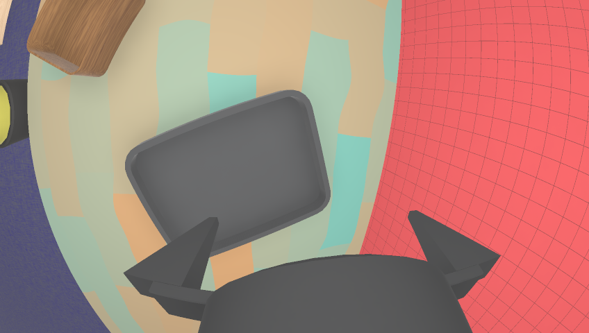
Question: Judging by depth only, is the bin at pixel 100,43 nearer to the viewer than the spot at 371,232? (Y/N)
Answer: Y.

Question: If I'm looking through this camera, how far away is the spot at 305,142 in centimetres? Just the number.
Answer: 26.1

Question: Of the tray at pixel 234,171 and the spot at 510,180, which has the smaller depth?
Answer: tray at pixel 234,171

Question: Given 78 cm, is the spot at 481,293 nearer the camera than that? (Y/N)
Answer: Y.

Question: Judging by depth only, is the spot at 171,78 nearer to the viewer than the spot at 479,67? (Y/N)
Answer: Y.

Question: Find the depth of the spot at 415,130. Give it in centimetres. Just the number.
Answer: 56.8

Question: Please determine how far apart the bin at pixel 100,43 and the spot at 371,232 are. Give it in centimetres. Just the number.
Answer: 85.8

